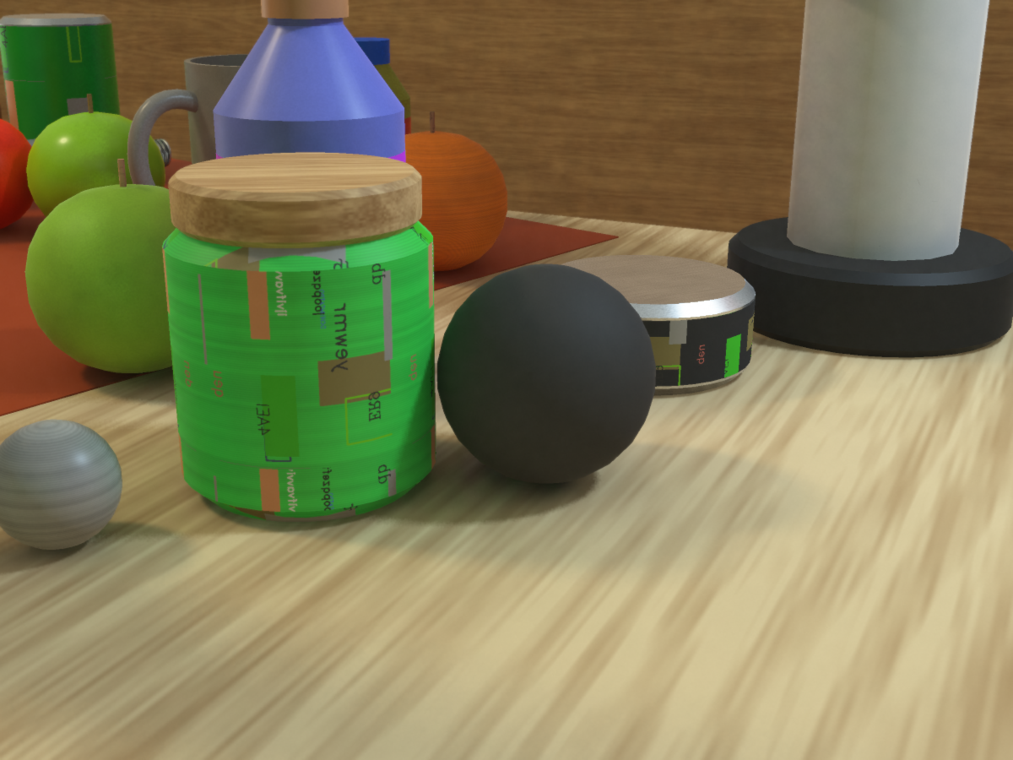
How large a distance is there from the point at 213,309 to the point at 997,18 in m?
3.080

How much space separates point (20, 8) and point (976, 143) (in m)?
2.890

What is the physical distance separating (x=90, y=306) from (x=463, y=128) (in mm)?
3194

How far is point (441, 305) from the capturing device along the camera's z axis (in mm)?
577

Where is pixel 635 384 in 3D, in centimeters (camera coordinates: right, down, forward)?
(3.7, 0.1, 35.9)

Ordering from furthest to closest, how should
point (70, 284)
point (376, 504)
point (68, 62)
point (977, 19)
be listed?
point (68, 62) → point (977, 19) → point (70, 284) → point (376, 504)

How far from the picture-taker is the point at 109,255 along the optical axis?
441 mm

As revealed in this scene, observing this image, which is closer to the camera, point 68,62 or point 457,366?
point 457,366

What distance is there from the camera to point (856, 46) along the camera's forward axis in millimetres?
496

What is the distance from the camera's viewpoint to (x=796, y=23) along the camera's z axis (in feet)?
10.401

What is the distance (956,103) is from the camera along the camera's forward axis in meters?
0.501

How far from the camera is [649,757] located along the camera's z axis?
10.06 inches

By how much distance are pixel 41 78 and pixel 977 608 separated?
719 millimetres

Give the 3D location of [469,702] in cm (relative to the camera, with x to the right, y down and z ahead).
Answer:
(-0.8, 7.1, 27.4)

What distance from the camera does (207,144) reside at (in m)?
0.636

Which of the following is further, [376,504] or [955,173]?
[955,173]

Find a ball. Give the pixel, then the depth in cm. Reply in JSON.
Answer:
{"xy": [57, 484], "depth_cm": 32.4}

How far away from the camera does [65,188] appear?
0.667 m
